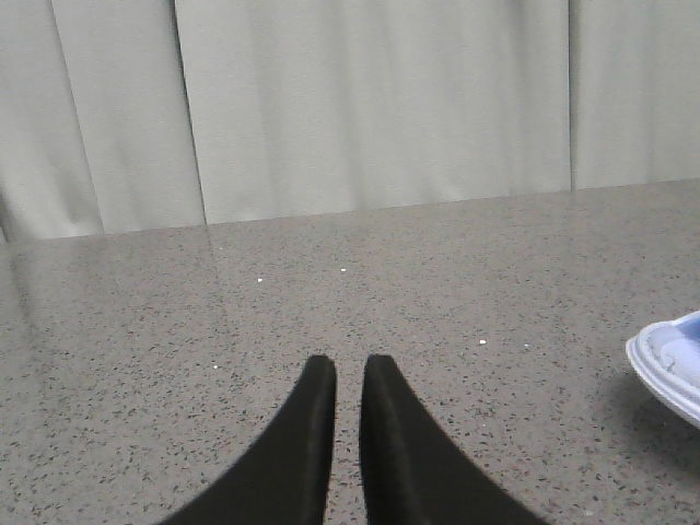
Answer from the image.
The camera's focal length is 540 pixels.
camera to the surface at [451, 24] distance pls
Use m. Roughly 0.583 m from the viewpoint.
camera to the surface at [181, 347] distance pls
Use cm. It's roughly 36.2 cm from the lens.
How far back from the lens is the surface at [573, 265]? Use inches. About 17.1 in.
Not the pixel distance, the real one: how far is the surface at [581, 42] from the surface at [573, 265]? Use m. Close to 0.291 m.
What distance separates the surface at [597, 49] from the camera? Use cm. It's 59.0 cm away.
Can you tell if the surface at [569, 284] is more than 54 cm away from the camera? No
